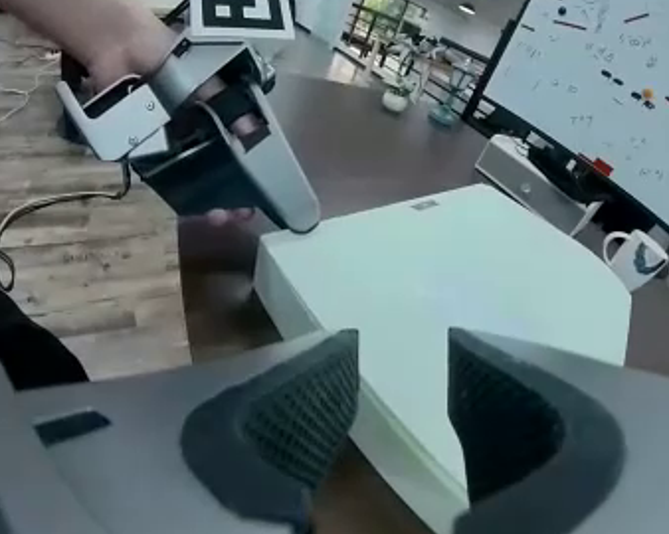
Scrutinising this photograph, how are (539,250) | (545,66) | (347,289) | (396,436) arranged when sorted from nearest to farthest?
(396,436), (347,289), (539,250), (545,66)

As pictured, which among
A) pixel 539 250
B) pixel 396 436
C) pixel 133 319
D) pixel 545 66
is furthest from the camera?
pixel 133 319

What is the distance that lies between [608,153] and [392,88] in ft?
2.240

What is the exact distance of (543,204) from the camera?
44.9cm

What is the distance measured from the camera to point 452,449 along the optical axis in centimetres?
13.3

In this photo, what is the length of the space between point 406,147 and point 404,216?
0.331m

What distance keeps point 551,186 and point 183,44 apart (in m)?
0.557

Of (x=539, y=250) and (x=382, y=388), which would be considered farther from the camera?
(x=539, y=250)

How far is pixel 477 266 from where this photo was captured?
229 millimetres

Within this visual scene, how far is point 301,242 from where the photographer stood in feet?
0.683

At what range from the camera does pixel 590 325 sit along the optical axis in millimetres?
205

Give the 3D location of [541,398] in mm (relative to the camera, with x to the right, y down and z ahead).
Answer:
(45, 33, 60)

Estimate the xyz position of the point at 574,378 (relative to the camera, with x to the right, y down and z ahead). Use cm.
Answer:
(5.8, 3.2, 6.2)

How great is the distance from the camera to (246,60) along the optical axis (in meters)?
0.155

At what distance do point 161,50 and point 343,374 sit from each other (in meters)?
0.202

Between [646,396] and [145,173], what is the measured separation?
0.281m

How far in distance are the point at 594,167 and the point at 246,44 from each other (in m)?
0.989

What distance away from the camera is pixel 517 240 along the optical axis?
27.1 centimetres

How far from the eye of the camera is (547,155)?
47.6 centimetres

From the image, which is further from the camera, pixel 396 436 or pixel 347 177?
pixel 347 177

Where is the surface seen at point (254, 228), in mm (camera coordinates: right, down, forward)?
(-76, -34, 286)

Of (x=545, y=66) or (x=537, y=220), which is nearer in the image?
(x=537, y=220)

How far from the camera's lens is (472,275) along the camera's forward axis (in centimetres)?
22.0
